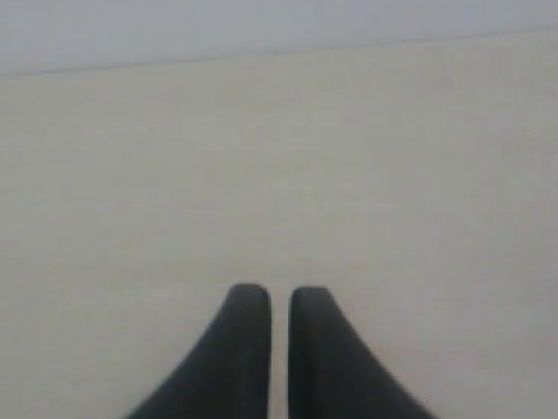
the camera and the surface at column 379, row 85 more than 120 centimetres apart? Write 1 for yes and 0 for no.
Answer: 0
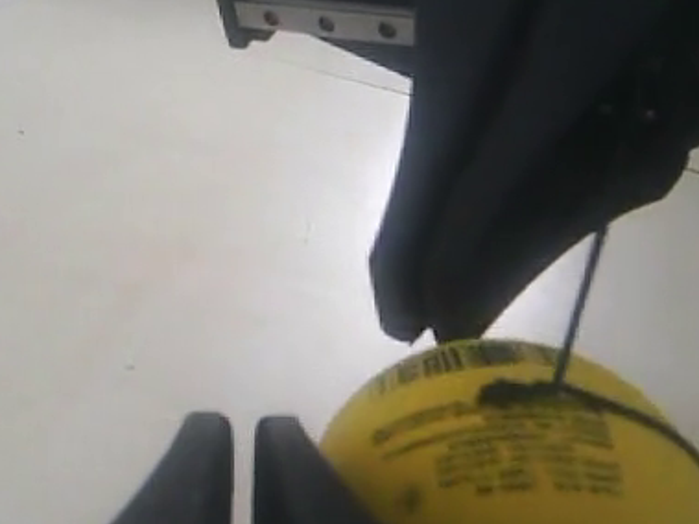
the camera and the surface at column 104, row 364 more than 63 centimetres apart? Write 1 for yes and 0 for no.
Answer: 0
